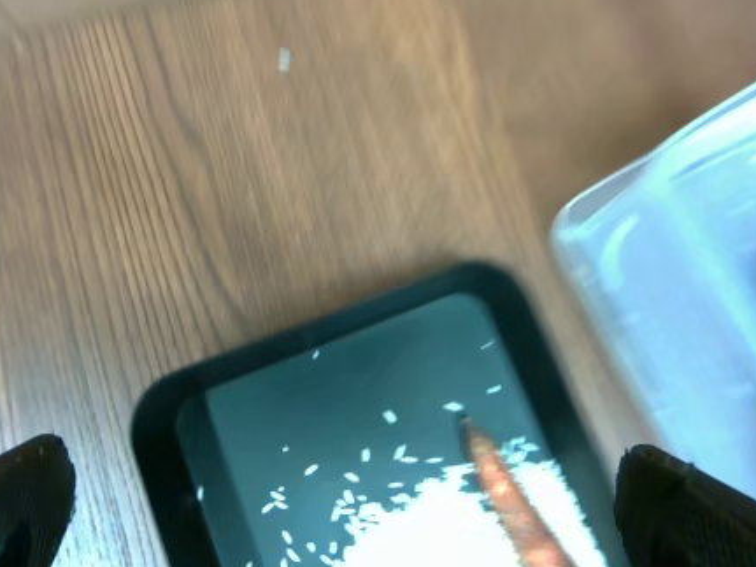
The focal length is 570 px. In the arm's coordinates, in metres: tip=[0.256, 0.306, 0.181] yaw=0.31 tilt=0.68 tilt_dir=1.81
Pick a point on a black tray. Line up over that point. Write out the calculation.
Black tray: at (448, 323)
Spot straight below the gripper: (323, 418)
Error right in the picture ≈ 0.062 m
Error up in the picture ≈ 0.047 m
Picture right, in the arm's axes = (cos(yaw), sin(yaw)) = (cos(0.31), sin(0.31)) = (0.952, 0.305)
Picture up, in the arm's axes = (-sin(yaw), cos(yaw)) = (-0.305, 0.952)
Move = error right * picture right + error up * picture up = 0.062 * (0.952, 0.305) + 0.047 * (-0.305, 0.952) = (0.045, 0.064) m
Target = tip + move = (0.256, 0.306) + (0.045, 0.064) = (0.301, 0.370) m
Length of the move = sqrt(0.045^2 + 0.064^2) = 0.078 m
Lined up already (within 0.02 m)? 0.078 >= 0.02, so no
